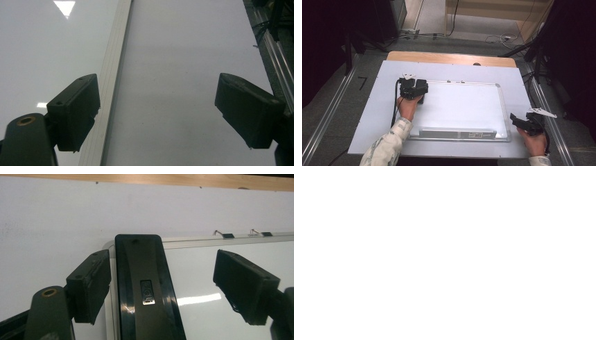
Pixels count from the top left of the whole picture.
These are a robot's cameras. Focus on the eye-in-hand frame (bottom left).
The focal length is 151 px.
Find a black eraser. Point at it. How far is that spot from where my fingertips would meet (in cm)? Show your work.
Where the fingertips would meet: pixel (160, 259), depth ≈ 11.2 cm
Black eraser: pixel (145, 288), depth ≈ 12.8 cm
Ahead = object depth - fingertip depth = 12.8 - 11.2 = 1.6 cm
Right of the fingertips ≈ -1.1 cm
Down from the fingertips ≈ 2.5 cm
Distance = √(ahead² + right² + down²) = √(1.6² + (-1.1)² + 2.5²) = 3.2 cm
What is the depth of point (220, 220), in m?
0.257
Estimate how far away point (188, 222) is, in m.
0.240
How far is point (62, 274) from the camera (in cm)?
16.1
